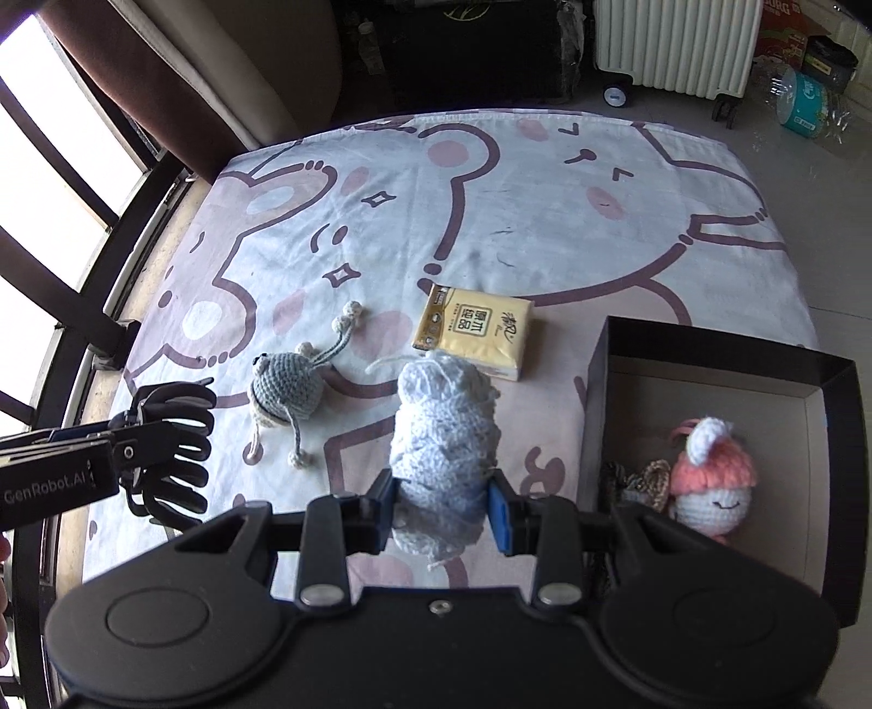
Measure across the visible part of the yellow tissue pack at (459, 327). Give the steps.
Actual size ≈ 7.4 cm
Edge pixels: (420, 320), (525, 341)
Apparent size = √((525 - 420)² + (341 - 320)²) = 107 px
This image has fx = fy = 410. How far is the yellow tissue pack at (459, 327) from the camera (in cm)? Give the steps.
Depth = focal length × actual size / apparent size = 410 × 7.4 / 107 = 28.4 cm
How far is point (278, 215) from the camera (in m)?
0.406
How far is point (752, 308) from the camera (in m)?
0.267
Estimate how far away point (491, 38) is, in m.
0.546
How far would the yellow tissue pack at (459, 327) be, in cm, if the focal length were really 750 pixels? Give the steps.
Depth = focal length × actual size / apparent size = 750 × 7.4 / 107 = 51.9 cm
